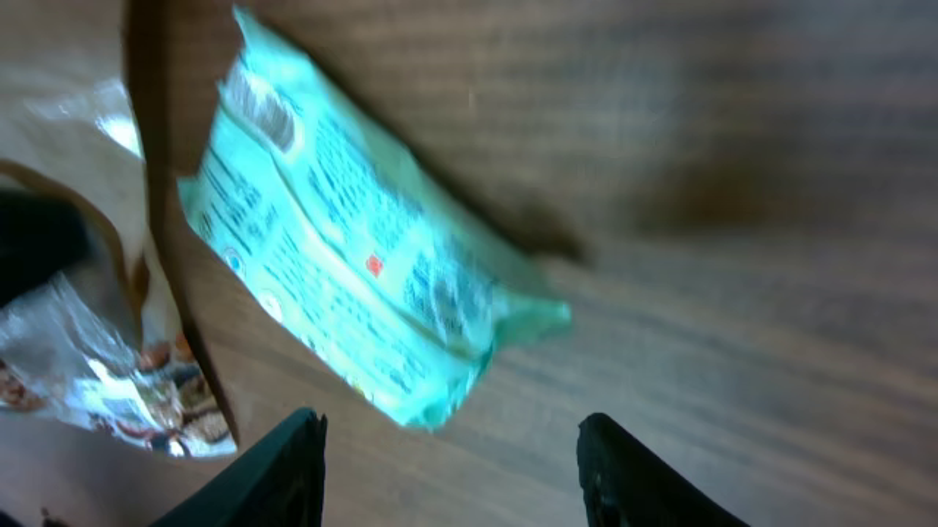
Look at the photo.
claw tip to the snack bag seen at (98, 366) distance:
7.2 inches.
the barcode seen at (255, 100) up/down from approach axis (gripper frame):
Up by 2.2 inches.
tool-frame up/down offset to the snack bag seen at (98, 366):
Down by 2.0 inches.
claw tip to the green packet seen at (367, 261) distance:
2.2 inches.
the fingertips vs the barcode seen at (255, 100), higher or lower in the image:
Lower.
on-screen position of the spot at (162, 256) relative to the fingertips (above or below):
Above.
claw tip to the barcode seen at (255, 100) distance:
4.3 inches.
